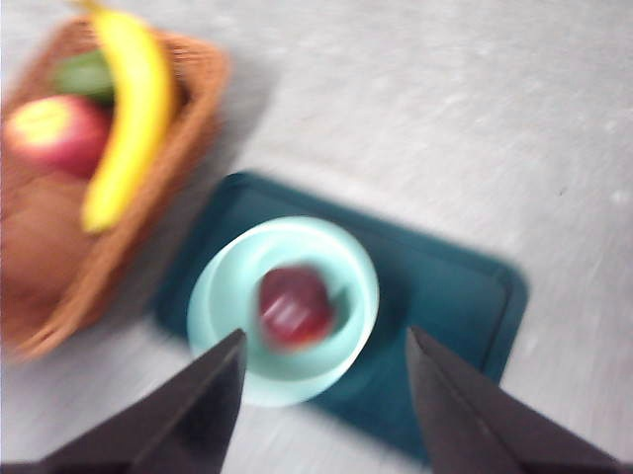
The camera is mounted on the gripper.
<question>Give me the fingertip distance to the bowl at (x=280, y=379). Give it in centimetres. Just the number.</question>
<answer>17.8</answer>
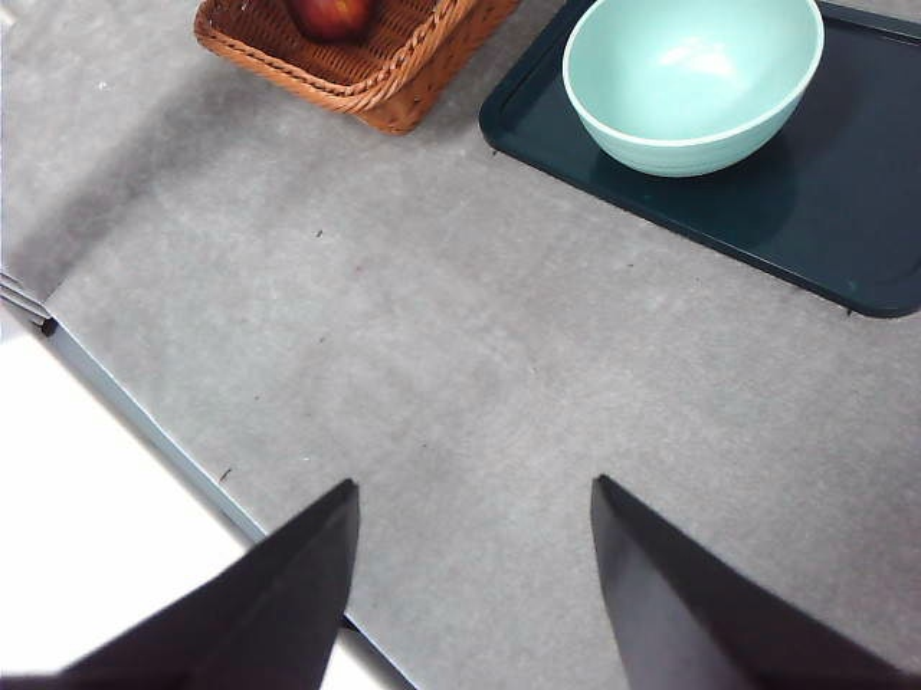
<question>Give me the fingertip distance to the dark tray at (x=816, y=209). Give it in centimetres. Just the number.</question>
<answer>27.7</answer>
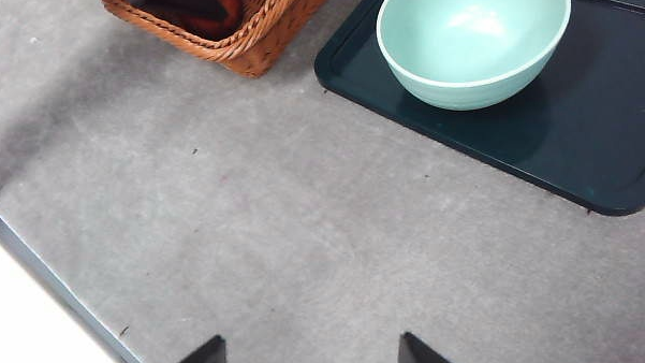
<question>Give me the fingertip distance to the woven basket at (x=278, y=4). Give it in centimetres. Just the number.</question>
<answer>32.0</answer>
